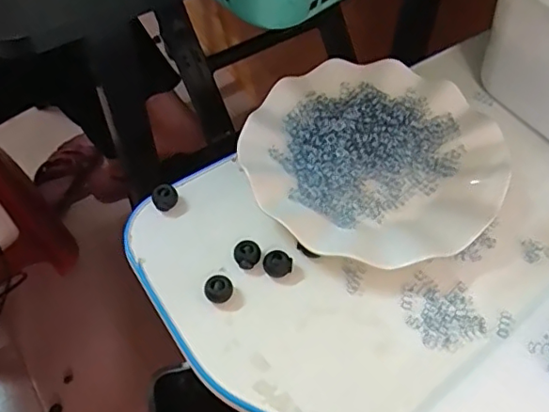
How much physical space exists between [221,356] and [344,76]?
0.795 ft

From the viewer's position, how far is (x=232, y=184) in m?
0.410

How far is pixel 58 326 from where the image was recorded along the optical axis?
1.014m

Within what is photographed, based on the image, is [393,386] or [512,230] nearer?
[393,386]

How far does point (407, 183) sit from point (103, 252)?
818 millimetres

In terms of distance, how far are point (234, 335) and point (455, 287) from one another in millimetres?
147

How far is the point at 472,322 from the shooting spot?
35.1 cm

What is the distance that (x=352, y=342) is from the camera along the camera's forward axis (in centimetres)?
34.4

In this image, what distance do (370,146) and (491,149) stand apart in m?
0.088

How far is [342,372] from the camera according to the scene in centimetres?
33.3

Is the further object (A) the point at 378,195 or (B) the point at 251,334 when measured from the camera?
(A) the point at 378,195

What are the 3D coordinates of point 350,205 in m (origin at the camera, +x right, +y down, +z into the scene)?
(0.054, 0.000, 0.394)

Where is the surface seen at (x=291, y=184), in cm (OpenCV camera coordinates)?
(1.2, -1.5, 40.0)

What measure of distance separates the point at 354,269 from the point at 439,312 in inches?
2.36

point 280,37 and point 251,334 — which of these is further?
point 280,37

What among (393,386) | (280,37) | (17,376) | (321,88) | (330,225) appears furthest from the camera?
(17,376)

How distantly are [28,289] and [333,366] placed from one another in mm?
851

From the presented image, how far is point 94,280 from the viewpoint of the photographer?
1060 millimetres

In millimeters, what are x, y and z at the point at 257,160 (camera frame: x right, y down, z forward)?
(-13, -33, 401)

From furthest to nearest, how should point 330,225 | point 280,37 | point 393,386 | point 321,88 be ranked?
point 280,37 → point 321,88 → point 330,225 → point 393,386

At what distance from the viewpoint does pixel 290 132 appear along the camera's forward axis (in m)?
0.423

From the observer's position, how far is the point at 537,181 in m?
0.419

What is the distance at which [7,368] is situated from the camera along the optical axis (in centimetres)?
101.9
